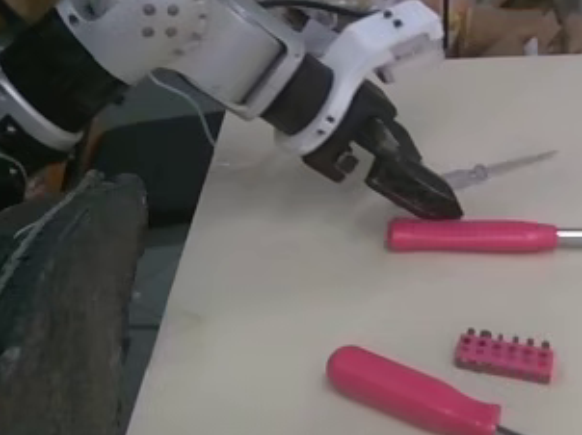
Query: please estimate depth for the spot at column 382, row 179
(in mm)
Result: From the viewpoint of this photo, the spot at column 382, row 179 is 448 millimetres away.
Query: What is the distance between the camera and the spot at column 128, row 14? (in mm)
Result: The depth of the spot at column 128, row 14 is 374 millimetres.
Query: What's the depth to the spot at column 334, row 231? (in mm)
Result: The distance between the lens and the spot at column 334, row 231 is 474 millimetres.
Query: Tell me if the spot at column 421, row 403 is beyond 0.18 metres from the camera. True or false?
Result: true
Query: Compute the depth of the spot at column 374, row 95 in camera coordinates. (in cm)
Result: The estimated depth of the spot at column 374, row 95 from the camera is 44.9 centimetres.
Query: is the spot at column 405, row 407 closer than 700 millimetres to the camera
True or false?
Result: true
